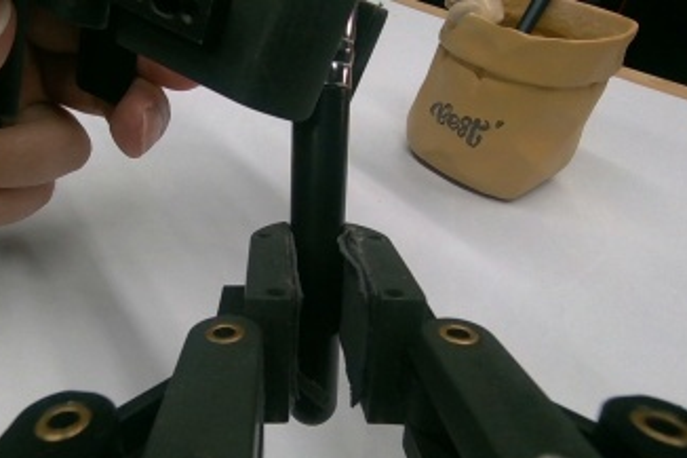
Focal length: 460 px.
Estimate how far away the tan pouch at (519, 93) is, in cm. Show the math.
Real size ≈ 7.3 cm
Endpoints: (432, 63), (588, 117)
Size in the image = √((588 − 432)² + (117 − 63)²) = 165 px
Depth = focal length × real size ÷ size in the image = 460 × 7.3 ÷ 165 = 20.4 cm
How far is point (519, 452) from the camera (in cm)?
4.7
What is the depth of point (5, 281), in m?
0.177
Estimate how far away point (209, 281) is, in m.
0.181
